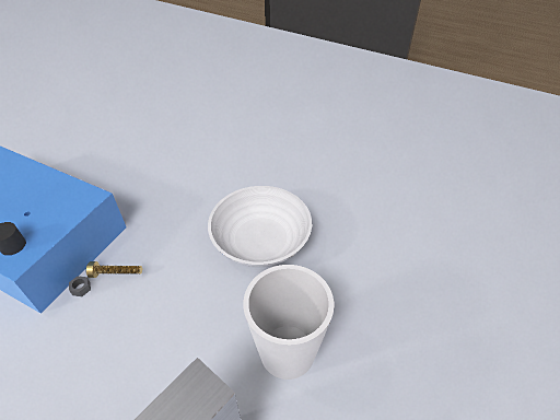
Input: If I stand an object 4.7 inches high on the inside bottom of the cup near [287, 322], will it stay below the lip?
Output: no
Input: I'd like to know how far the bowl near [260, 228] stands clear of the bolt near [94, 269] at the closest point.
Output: about 2.7 inches
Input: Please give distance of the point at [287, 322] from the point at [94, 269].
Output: about 7.3 inches
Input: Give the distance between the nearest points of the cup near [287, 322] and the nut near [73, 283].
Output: about 6.5 inches
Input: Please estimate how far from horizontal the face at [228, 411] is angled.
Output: about 90 deg
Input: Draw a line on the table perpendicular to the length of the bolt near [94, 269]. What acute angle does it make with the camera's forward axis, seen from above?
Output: about 1 deg
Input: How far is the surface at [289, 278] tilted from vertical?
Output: about 6 deg
